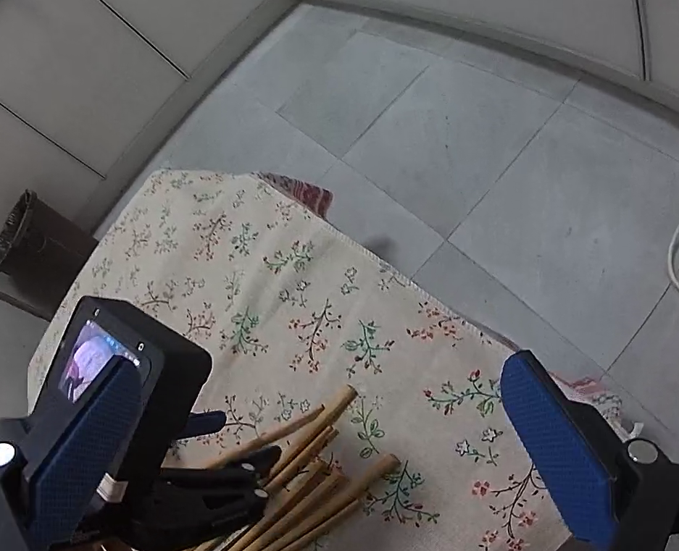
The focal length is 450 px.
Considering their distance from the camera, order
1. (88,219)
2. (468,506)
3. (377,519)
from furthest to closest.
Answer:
(88,219), (377,519), (468,506)

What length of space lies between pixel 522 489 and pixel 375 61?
2.981 ft

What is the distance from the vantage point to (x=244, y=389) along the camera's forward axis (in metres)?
0.38

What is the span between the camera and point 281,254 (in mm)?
412

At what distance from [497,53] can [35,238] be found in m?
1.18

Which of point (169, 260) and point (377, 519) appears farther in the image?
point (169, 260)

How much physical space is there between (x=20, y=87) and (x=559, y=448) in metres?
1.37

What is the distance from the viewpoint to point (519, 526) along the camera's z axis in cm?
22.2

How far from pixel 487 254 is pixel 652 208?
0.25 m

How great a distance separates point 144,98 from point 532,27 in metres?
1.09

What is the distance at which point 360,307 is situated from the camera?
0.35 meters

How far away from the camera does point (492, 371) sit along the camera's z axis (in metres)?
0.28

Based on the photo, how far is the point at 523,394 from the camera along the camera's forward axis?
10.1 cm

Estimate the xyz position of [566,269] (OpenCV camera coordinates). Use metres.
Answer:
(0.296, -0.003, 0.530)

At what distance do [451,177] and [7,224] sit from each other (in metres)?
1.27

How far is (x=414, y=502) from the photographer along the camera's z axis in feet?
0.86

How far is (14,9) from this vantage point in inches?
30.95

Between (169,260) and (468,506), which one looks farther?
(169,260)

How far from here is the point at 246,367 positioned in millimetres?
388

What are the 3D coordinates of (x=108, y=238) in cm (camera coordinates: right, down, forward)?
(-35.7, -5.2, 62.4)

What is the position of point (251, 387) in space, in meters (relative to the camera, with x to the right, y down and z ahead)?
(-0.076, 0.098, 0.376)

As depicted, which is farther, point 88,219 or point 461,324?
point 88,219

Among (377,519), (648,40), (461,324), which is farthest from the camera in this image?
(648,40)
